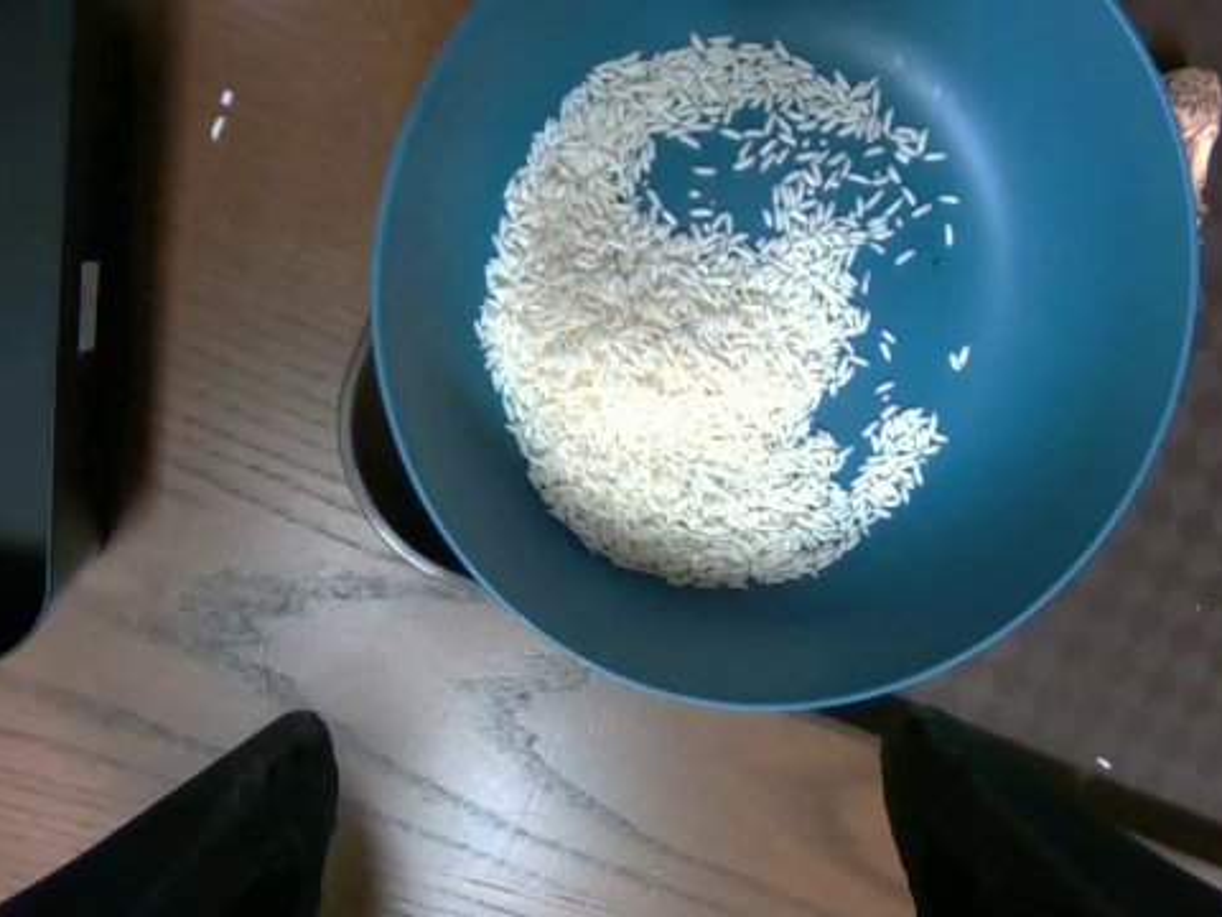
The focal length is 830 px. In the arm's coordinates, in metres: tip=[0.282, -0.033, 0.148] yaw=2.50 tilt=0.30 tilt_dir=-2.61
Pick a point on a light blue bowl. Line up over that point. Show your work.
Light blue bowl: pixel (1060, 289)
Spot straight below the gripper: (550, 488)
Error right in the image ≈ 0.141 m
Error up in the image ≈ 0.058 m
Image right, in the arm's axes = (cos(yaw), sin(yaw)) = (cos(2.50), sin(2.50)) = (-0.801, 0.598)
Image up, in the arm's axes = (-sin(yaw), cos(yaw)) = (-0.598, -0.801)
Move = error right × image right + error up × image up = 0.141 × (-0.801, 0.598) + 0.058 × (-0.598, -0.801) = (-0.148, 0.038) m
Target = tip + move = (0.282, -0.033) + (-0.148, 0.038) = (0.134, 0.005) m
Distance to move = √((-0.148)² + 0.038²) = 0.153 m
Already lined up (within 0.02 m)? 0.153 ≥ 0.02, so no
